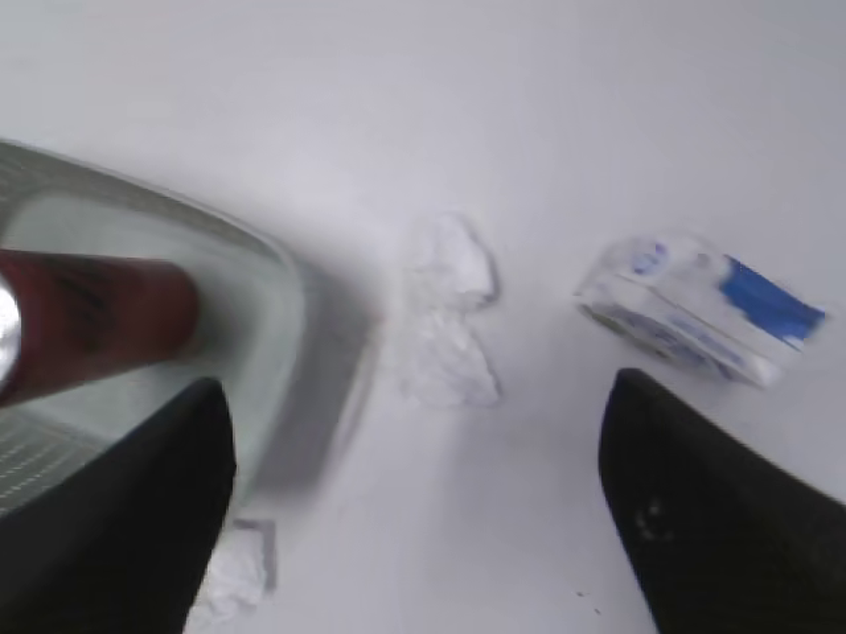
Sweeping a vertical line from the image's left edge toward its right, would it reach the can located at (93, 325) before the tissue located at (447, 317)? Answer in JSON.

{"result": "yes"}

If a robot asked for the item further right, in the camera's view, chose wrongly, which did it take, the can located at (93, 325) or the tissue located at (447, 317)? Answer in JSON.

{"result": "the can"}

To grab the carton located at (701, 311), should the gripper move toward the left or right side of the image? Answer in JSON.

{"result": "right"}

